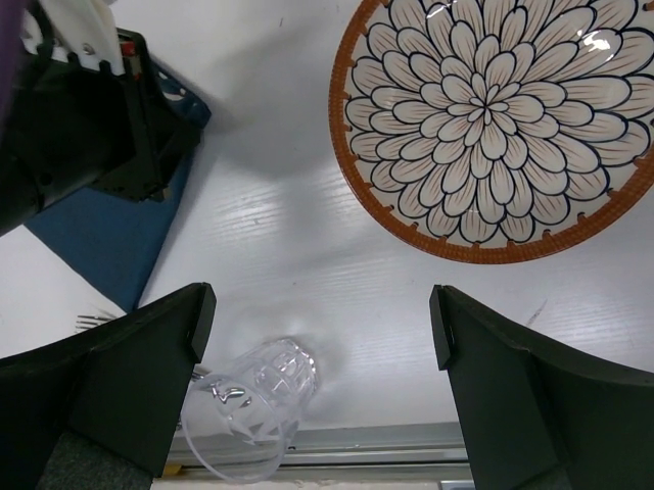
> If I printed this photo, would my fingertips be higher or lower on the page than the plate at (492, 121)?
lower
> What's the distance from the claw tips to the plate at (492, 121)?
19.1 cm
